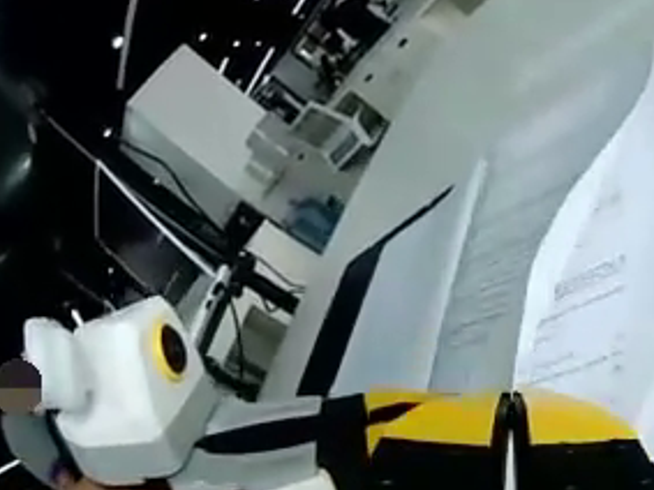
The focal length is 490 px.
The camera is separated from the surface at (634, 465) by seven centimetres.
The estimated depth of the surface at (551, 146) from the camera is thirty-one centimetres.
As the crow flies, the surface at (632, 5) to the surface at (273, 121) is three hundred ninety-three centimetres.
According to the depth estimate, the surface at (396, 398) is twenty-three centimetres from the camera.
